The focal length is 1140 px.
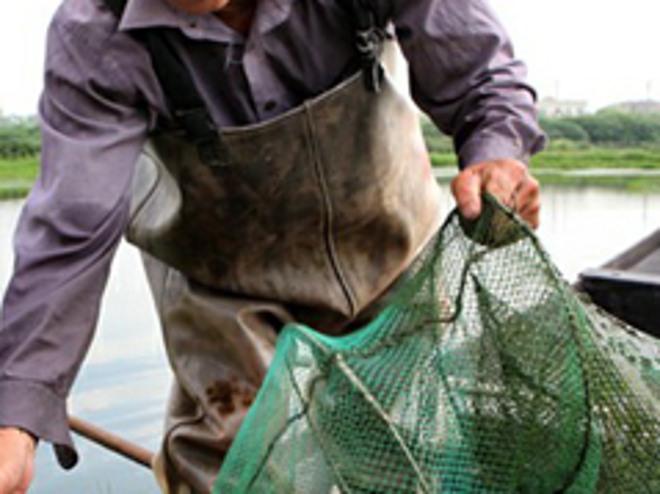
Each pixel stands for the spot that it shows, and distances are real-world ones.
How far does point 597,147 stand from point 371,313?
120 feet

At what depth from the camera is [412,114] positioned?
301 cm

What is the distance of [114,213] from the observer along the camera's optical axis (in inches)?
92.1

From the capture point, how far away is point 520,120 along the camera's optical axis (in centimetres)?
256

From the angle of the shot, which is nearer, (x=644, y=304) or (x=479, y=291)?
(x=479, y=291)

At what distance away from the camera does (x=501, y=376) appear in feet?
7.72

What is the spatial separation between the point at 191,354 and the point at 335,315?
15.2 inches

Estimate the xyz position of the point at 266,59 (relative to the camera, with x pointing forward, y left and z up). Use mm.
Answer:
(2621, 148, 428)

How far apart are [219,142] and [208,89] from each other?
0.12m

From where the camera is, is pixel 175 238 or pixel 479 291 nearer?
pixel 479 291

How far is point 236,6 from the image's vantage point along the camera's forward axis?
2572 mm

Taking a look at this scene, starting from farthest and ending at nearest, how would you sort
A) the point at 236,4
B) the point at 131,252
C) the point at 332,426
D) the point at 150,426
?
1. the point at 131,252
2. the point at 150,426
3. the point at 236,4
4. the point at 332,426

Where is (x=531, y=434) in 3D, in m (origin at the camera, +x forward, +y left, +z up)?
(2.31, -0.39, -0.37)

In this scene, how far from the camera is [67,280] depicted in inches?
88.0

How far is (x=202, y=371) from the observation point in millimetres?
2945

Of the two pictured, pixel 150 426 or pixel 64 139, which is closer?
pixel 64 139

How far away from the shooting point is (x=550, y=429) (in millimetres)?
2288

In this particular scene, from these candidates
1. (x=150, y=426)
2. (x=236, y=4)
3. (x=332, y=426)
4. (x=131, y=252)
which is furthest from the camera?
(x=131, y=252)

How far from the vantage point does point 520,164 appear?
7.90 feet

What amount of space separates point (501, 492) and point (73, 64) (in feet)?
4.07

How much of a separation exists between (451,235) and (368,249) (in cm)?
59

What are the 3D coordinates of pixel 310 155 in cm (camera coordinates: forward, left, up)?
(270, 5, 21)

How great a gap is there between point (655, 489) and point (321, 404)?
0.71 meters
